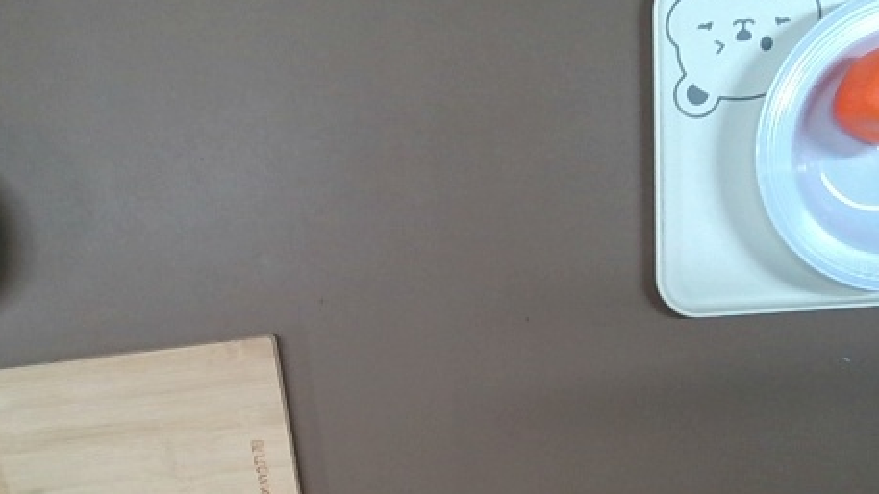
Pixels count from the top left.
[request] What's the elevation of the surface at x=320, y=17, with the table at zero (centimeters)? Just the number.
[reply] 0.0
